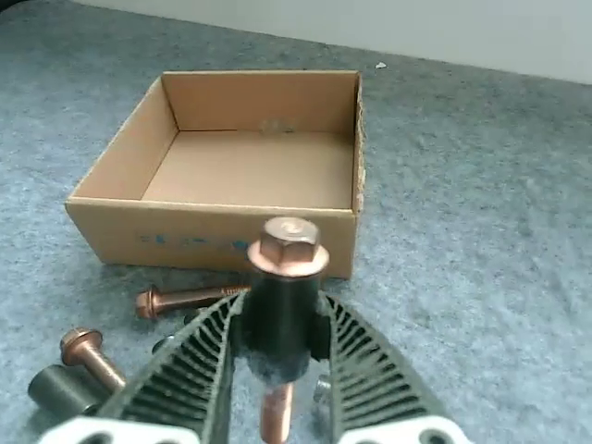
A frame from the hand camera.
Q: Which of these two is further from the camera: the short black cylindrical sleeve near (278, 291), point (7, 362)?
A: point (7, 362)
